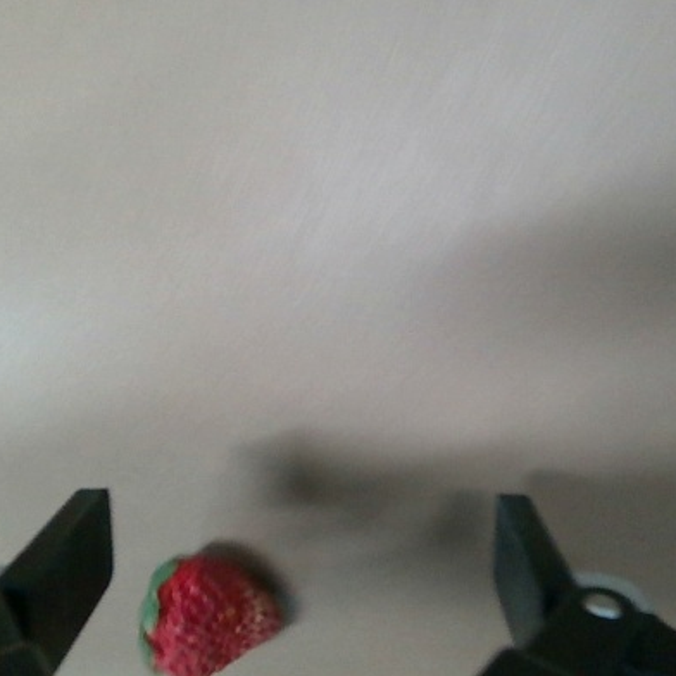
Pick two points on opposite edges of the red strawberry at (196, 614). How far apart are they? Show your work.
True size ≈ 4.2 cm
Edge pixels: (145, 647), (263, 572)
Size in the image = √((263 - 145)² + (647 - 572)²) = 140 px
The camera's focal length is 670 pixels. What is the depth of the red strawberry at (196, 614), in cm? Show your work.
Distance from the camera = focal length · true size / size in the image = 670 · 4.2 / 140 = 20.1 cm
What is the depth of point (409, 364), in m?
0.178
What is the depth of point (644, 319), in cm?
15.6
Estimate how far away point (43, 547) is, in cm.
12.3
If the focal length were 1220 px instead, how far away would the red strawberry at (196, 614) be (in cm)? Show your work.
Distance from the camera = focal length · true size / size in the image = 1220 · 4.2 / 140 = 36.6 cm
